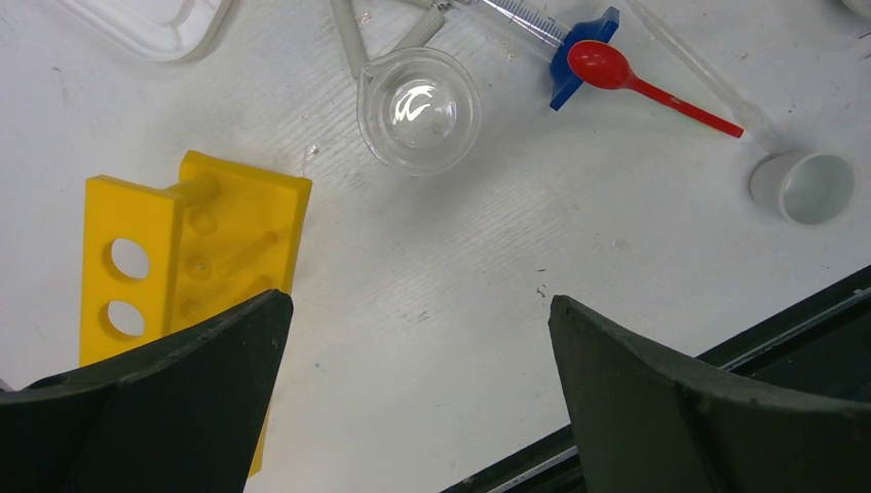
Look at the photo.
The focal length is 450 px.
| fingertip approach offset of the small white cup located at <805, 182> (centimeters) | 12.5 |
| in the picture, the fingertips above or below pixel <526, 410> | above |
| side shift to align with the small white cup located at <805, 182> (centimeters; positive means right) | 23.3 |
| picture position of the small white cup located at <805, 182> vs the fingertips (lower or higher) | higher |
